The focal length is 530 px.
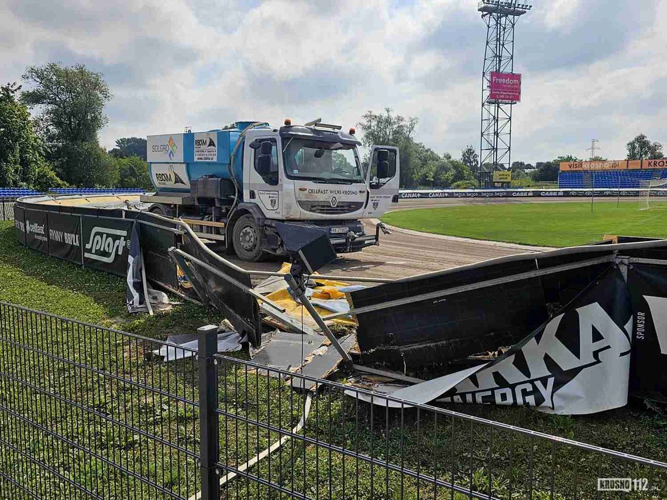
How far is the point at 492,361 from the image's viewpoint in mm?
4363

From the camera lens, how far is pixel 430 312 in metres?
4.76

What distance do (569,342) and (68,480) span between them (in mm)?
3626

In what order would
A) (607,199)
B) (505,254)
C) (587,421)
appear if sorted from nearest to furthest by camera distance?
(587,421) < (505,254) < (607,199)

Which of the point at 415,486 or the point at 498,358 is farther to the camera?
the point at 498,358

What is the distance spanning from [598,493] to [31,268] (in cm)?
1226

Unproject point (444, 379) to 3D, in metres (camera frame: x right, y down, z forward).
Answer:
(0.93, 1.08, 4.43)

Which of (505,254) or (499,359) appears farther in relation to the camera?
(505,254)

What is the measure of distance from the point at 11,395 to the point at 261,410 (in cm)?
203

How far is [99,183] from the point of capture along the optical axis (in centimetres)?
6050

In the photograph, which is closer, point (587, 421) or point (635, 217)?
point (587, 421)

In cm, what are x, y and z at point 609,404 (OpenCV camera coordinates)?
(213, 119, 409)

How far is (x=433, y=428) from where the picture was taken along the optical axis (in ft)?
13.5

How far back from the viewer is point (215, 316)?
752 centimetres

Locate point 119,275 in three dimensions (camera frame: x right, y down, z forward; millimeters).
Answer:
(-4022, 472, 9984)

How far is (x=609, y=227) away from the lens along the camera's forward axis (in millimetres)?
23609

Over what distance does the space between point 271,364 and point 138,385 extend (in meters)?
2.98

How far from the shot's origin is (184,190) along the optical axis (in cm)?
1577

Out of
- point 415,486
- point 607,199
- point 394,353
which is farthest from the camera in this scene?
point 607,199

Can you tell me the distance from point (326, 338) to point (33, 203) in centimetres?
1158

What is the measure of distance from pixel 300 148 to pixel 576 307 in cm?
926

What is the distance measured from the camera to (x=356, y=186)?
1336cm

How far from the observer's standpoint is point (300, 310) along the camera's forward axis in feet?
24.5
